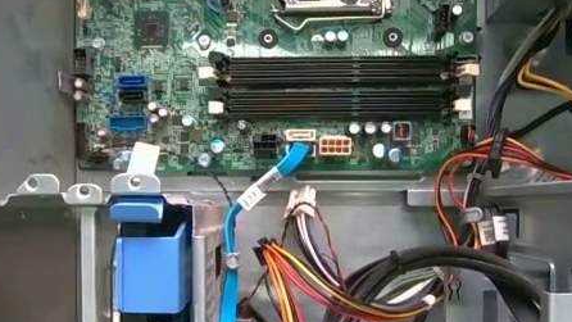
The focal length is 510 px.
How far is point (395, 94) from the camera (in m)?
0.302
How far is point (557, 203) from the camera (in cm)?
21.8
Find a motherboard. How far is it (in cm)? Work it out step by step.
Pixel: (244, 32)
Edges: (76, 39), (476, 39)
Apparent size = 476 − 76 = 400 px
True size ≈ 24.5 cm
Depth = focal length × true size / apparent size = 510 × 24.5 / 400 = 31.2 cm
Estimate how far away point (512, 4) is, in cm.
28.9
